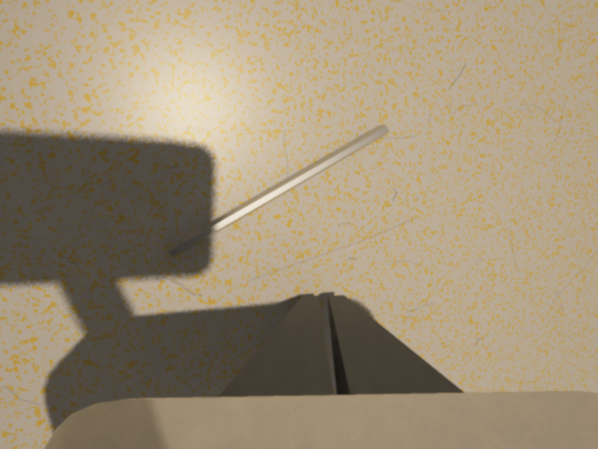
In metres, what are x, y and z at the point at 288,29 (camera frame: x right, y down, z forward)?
(-0.003, -0.060, 0.123)

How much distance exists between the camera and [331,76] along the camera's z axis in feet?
0.427

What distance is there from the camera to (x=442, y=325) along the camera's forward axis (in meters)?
0.163

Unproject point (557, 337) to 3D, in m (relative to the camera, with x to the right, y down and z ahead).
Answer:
(0.123, 0.054, 0.189)

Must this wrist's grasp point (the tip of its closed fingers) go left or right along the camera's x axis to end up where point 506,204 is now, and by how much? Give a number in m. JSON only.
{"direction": "right", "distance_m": 0.078}

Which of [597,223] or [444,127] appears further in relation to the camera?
[597,223]

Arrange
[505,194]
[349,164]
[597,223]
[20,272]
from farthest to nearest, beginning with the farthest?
[597,223], [505,194], [349,164], [20,272]

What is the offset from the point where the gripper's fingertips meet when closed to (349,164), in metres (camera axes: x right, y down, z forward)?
(0.009, -0.047, -0.001)

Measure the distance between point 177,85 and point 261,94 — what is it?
0.99 inches

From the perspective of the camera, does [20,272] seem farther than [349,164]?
No

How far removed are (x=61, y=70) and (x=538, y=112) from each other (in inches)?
6.75

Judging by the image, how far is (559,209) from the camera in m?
0.175

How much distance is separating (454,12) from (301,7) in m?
0.059

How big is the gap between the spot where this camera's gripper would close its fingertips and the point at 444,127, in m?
0.078

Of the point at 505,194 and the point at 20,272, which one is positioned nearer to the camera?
the point at 20,272

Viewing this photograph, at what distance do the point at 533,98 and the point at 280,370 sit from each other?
14.7cm

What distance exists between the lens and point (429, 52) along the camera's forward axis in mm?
141

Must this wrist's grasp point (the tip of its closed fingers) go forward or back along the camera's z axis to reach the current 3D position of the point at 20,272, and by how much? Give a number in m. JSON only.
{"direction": "back", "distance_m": 0.030}

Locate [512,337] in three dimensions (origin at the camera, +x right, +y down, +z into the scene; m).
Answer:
(0.096, 0.051, 0.178)

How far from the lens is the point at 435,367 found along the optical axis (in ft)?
0.543

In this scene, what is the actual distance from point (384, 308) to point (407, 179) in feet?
0.163

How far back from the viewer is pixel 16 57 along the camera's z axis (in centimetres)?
10.1

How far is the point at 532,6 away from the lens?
0.502ft

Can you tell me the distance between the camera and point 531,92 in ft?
0.524

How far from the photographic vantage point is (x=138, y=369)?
0.124 metres

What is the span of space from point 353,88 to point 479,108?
0.179ft

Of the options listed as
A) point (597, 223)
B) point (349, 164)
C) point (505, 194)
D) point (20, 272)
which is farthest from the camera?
point (597, 223)
